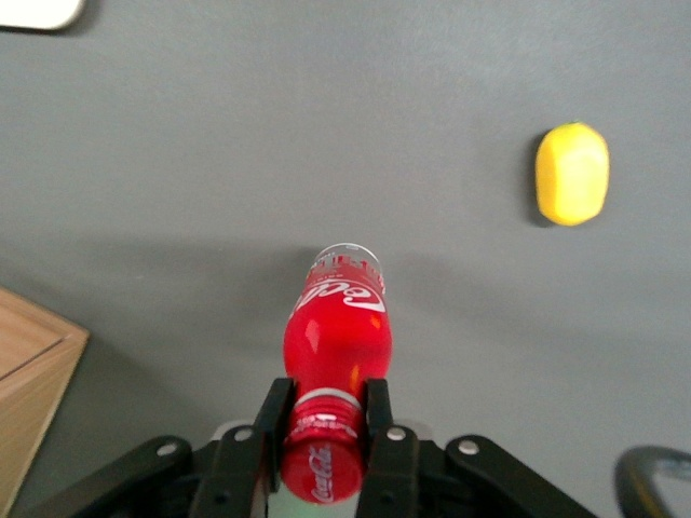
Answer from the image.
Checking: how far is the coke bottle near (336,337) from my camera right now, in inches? About 6.4in
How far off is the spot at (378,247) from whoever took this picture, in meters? About 0.382m
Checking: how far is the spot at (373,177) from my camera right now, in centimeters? About 36.5cm
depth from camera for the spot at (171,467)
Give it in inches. About 3.9in
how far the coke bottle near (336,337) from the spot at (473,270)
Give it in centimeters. About 25.4cm
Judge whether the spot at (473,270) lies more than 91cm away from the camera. No
